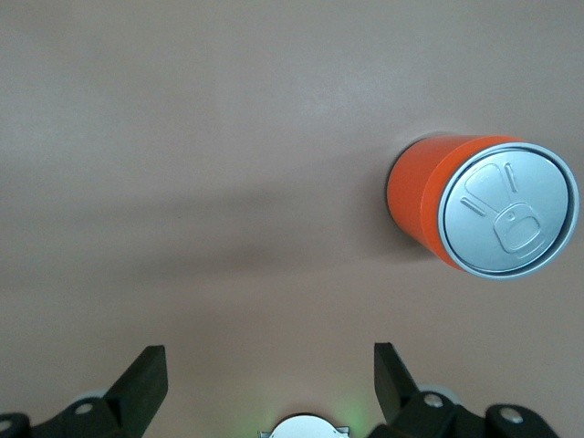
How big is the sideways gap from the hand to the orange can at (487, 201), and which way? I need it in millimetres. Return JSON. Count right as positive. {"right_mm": 233}
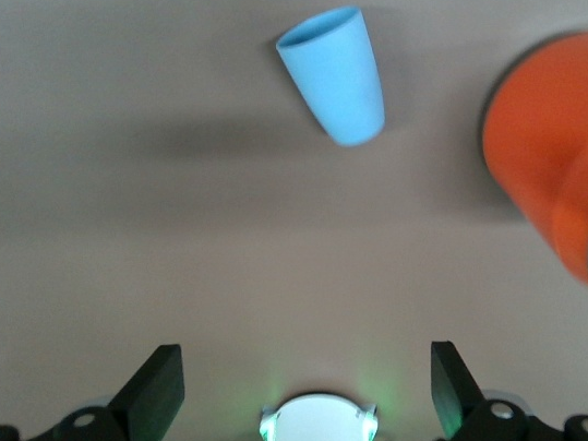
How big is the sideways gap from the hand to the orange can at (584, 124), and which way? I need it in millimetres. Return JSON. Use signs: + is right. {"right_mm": 181}
